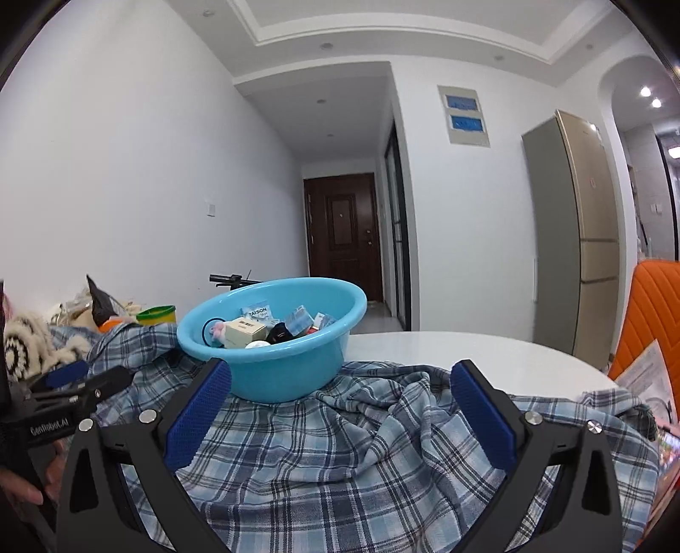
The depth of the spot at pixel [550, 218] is 1.3 m.
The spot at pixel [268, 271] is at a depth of 2.5 m.
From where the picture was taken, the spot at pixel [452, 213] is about 1.5 m away.
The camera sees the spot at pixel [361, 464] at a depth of 0.2 m.
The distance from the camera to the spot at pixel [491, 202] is 1.5 m.
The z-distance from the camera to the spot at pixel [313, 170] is 4.1 m.
